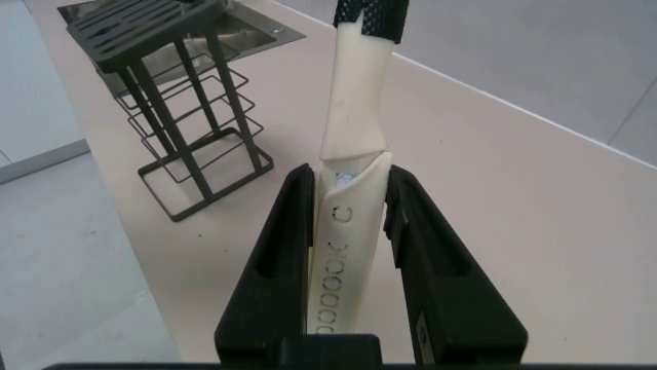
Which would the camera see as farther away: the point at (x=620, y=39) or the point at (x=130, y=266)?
The point at (x=130, y=266) lies farther out.
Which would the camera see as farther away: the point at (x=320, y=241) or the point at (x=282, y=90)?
The point at (x=282, y=90) lies farther out.
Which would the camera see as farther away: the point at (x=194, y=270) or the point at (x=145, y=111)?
The point at (x=145, y=111) lies farther out.
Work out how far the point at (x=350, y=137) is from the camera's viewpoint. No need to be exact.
101 mm, roughly.
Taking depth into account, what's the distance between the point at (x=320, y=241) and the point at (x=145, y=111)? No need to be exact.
Close to 385 mm.
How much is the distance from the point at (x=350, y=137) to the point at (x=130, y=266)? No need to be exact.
Roughly 1412 mm.
